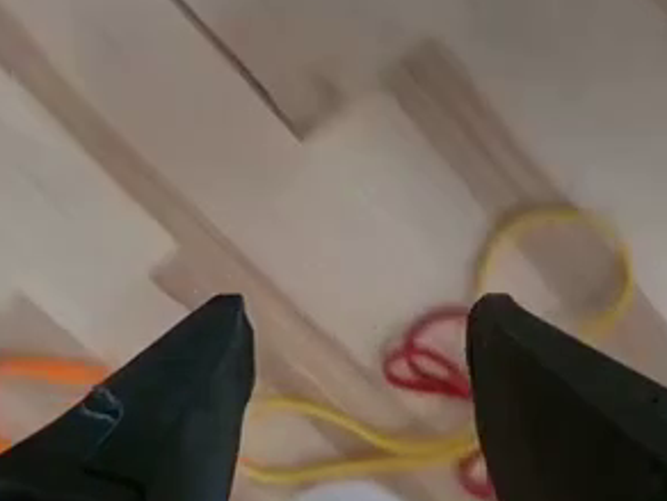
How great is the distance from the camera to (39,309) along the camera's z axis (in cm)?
21.1

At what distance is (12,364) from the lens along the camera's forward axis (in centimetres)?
21.7

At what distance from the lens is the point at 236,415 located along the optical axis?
9.7cm

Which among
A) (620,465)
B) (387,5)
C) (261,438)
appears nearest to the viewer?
(620,465)

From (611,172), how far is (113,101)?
132mm

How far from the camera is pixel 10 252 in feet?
0.669

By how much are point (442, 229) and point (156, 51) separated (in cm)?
8.8

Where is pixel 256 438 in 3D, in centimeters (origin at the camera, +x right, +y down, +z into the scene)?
(-2.4, 5.7, 22.9)

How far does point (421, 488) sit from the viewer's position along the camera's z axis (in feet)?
0.777

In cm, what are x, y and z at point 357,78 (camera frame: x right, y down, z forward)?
(0.6, -4.4, 18.7)

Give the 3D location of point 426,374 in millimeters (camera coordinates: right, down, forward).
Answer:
(27, 36, 222)

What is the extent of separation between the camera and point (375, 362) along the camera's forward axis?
22.0cm

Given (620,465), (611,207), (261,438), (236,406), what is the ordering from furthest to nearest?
(261,438)
(611,207)
(236,406)
(620,465)

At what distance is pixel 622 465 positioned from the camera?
0.227 ft

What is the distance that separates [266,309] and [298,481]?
0.060 m

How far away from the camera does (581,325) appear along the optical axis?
0.711 feet

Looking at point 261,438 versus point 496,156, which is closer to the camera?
point 496,156

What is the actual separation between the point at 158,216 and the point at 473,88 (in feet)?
0.294

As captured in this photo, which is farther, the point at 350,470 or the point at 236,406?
the point at 350,470

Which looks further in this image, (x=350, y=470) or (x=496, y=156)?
(x=350, y=470)

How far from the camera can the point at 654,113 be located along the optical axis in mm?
193

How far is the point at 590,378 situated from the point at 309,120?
0.410ft

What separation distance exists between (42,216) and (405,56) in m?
0.106
